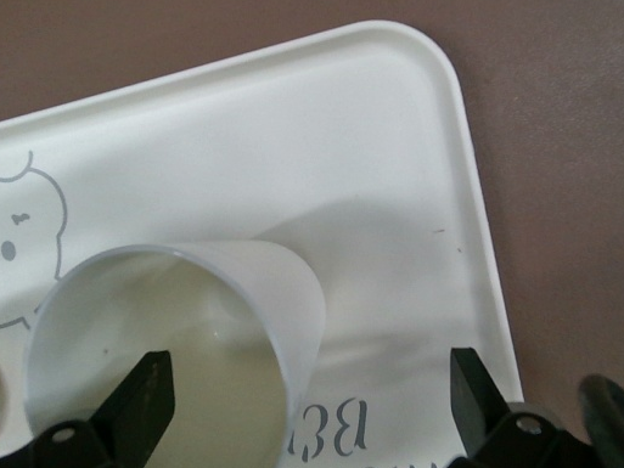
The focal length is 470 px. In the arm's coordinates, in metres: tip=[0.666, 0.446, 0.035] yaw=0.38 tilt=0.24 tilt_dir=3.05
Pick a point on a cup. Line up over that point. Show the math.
Cup: pixel (180, 340)
Spot straight below the gripper: (311, 356)
Gap right in the picture ≈ -0.054 m
Gap up in the picture ≈ 0.000 m
Picture right, in the arm's axes = (cos(yaw), sin(yaw)) = (cos(0.38), sin(0.38)) = (0.929, 0.371)
Picture up, in the arm's axes = (-sin(yaw), cos(yaw)) = (-0.371, 0.929)
Move = gap right × picture right + gap up × picture up = -0.054 × (0.929, 0.371) + 0.000 × (-0.371, 0.929) = (-0.050, -0.020) m
New position = tip + move = (0.666, 0.446) + (-0.050, -0.020) = (0.616, 0.426) m
Distance to move = √((-0.050)² + (-0.020)²) = 0.054 m
Lined up already (within 0.02 m)? 0.054 ≥ 0.02, so no
